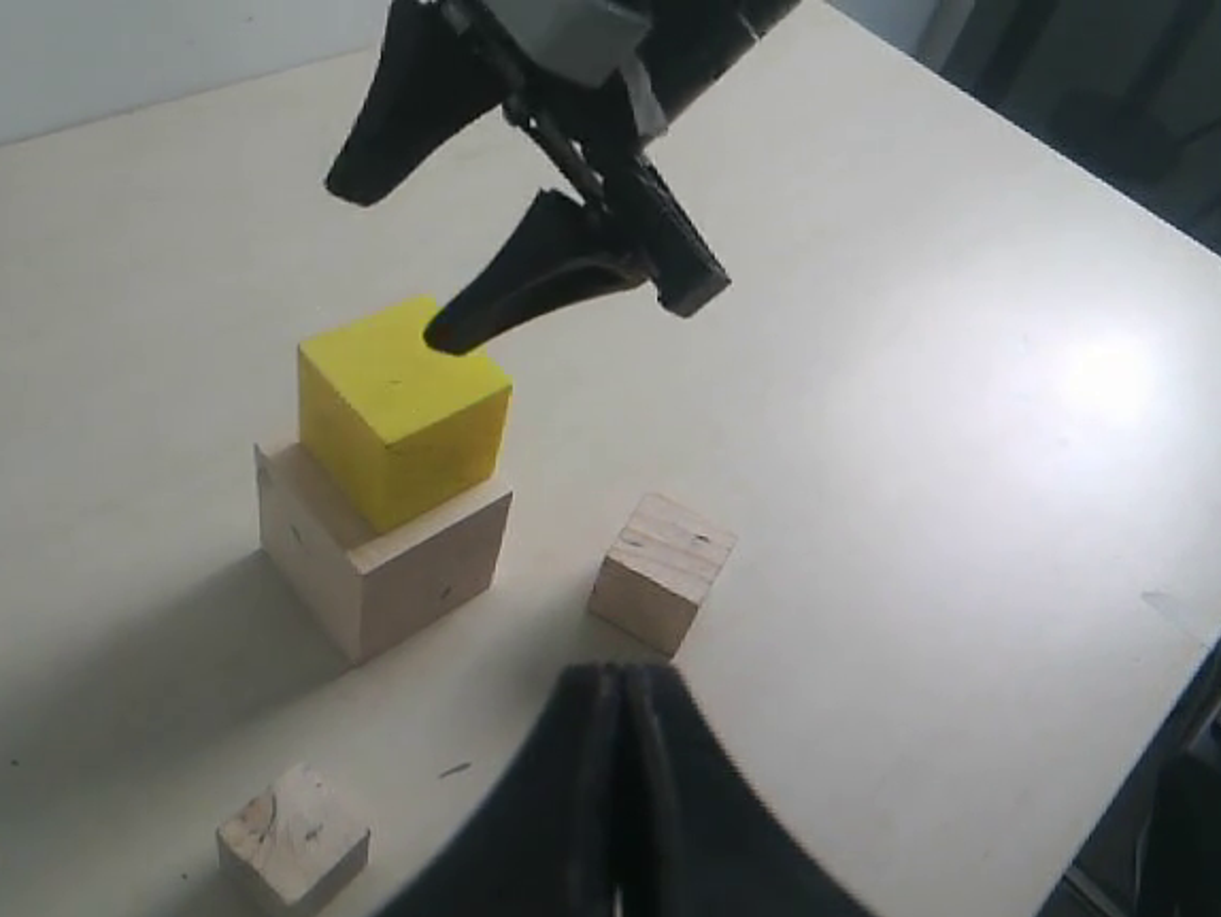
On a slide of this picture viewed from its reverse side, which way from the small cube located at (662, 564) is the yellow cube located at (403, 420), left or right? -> Right.
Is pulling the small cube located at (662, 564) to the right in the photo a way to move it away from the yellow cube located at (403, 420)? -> Yes.
